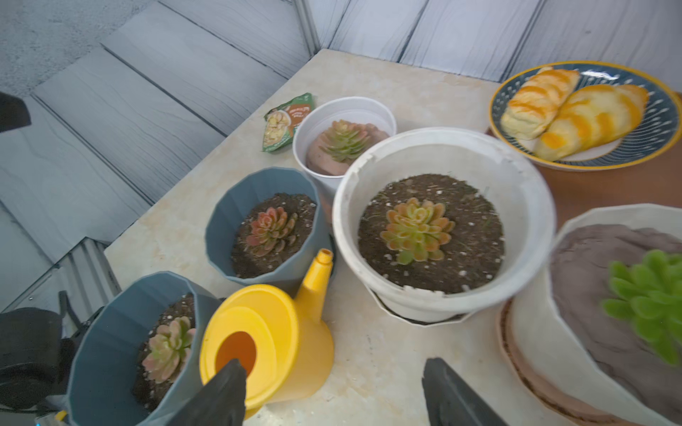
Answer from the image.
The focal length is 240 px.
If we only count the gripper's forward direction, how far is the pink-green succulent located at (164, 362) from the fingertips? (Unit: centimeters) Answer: Approx. 10.0 cm.
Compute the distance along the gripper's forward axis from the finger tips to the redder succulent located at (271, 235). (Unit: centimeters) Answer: About 17.5 cm.
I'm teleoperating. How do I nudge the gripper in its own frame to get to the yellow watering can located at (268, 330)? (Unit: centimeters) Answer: Go 5.8 cm left, 7.4 cm down and 8.0 cm forward.
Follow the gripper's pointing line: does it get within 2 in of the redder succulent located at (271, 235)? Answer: No.
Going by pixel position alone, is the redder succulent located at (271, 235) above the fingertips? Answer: Yes.
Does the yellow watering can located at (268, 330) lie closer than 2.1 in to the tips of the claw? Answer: No.
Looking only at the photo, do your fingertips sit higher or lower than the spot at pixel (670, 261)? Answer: In the photo, the fingertips appear lower than the spot at pixel (670, 261).
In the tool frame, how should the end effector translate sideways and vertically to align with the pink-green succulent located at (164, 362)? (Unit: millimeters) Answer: Go 181 mm left and 142 mm down.
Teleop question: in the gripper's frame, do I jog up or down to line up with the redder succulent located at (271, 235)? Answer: In gripper coordinates, pointing straight at the redder succulent located at (271, 235) requires the gripper to move down.
